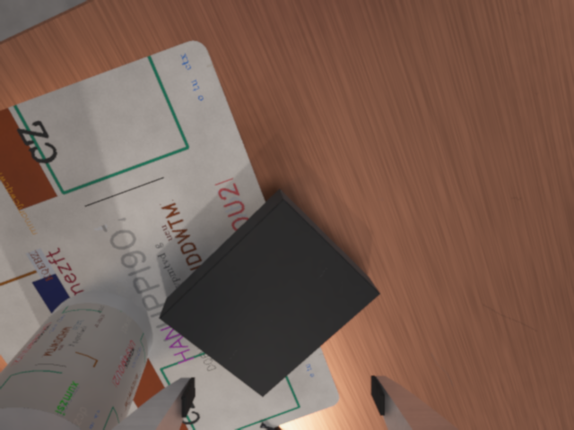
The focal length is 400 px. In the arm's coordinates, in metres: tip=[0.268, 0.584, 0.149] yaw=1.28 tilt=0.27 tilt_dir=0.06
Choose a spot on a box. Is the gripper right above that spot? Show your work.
Box: pixel (269, 296)
Going straight down, the gripper lands at: (267, 269)
Error right in the image ≈ 0.001 m
Error up in the image ≈ -0.018 m
Image right, in the arm's axes = (cos(yaw), sin(yaw)) = (cos(1.28), sin(1.28)) = (0.287, 0.958)
Image up, in the arm's axes = (-sin(yaw), cos(yaw)) = (-0.958, 0.287)
Move = error right × image right + error up × image up = 0.001 × (0.287, 0.958) + (-0.018) × (-0.958, 0.287) = (0.018, -0.004) m
New position = tip + move = (0.268, 0.584) + (0.018, -0.004) = (0.286, 0.580) m
Length of the move = √(0.018² + (-0.004)²) = 0.018 m
Lined up (within 0.02 m)? 0.018 < 0.02, so yes
